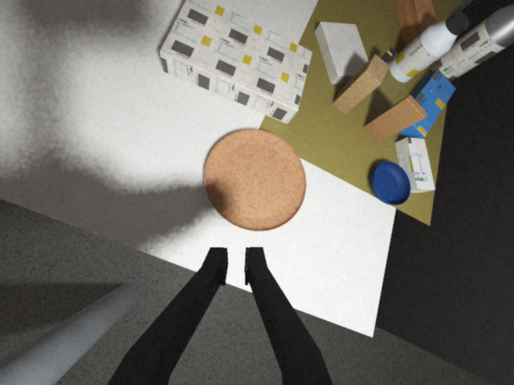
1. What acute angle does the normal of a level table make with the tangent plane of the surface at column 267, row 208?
approximately 90°
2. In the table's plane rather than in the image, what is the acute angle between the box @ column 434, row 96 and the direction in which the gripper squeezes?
approximately 48°
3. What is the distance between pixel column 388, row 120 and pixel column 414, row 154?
approximately 3 in
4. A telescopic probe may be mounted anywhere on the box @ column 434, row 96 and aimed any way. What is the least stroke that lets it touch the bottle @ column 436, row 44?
approximately 1 in
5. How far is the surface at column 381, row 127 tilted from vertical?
approximately 0°
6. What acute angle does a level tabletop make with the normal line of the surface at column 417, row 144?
approximately 90°
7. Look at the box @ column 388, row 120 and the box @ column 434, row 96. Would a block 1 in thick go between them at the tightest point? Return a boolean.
true
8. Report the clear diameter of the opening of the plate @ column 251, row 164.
approximately 5 in
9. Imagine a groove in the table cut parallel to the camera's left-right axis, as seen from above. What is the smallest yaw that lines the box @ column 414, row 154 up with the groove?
approximately 87°
